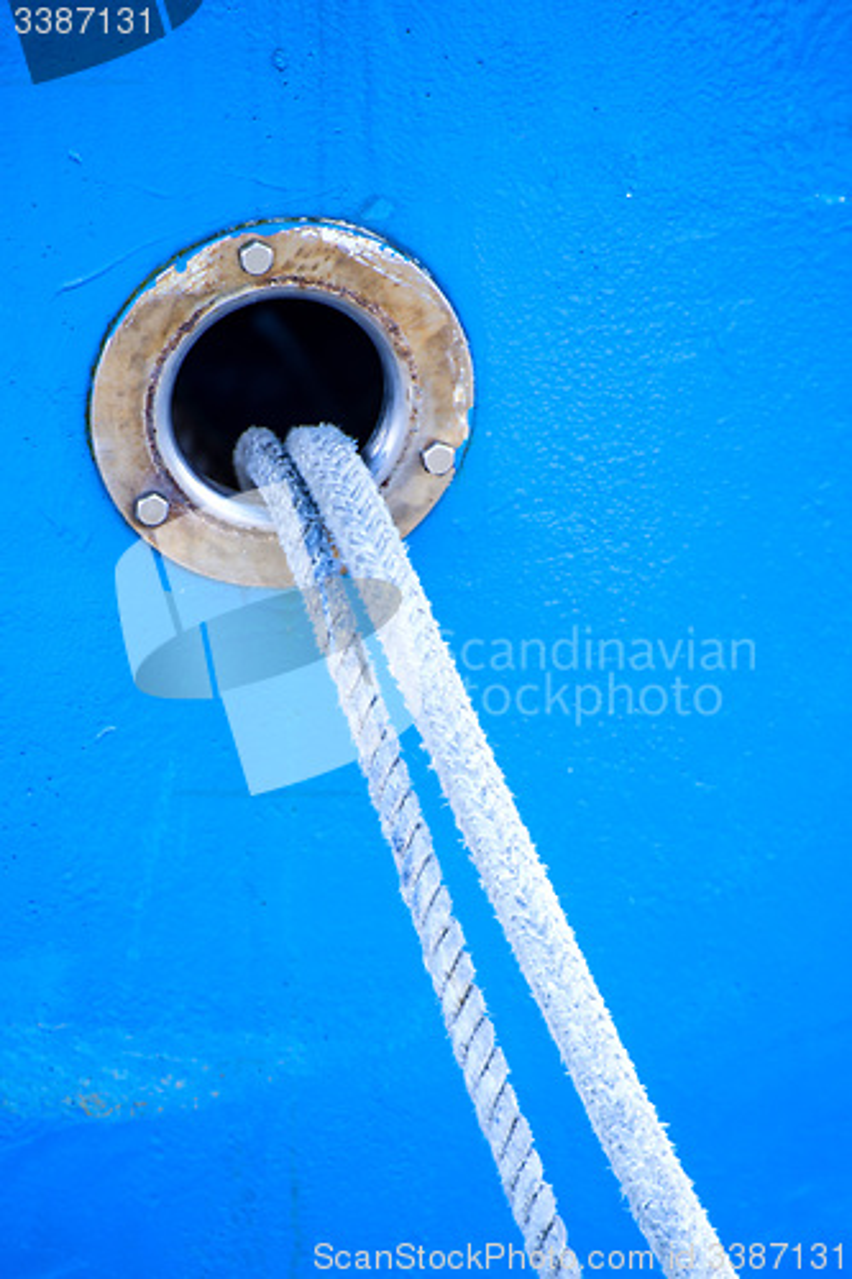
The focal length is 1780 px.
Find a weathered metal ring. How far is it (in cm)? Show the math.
Position in the image: (213, 298)
Edge pixels: (101, 471), (449, 303)
Span in the image = √((449 - 101)² + (471 - 303)²) = 386 px
Real span ≈ 30.0 cm
Distance from the camera = focal length · real span / span in the image = 1780 · 30.0 / 386 = 138.3 cm
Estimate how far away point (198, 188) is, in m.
1.35
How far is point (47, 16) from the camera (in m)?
1.30
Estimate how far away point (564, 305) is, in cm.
141.0
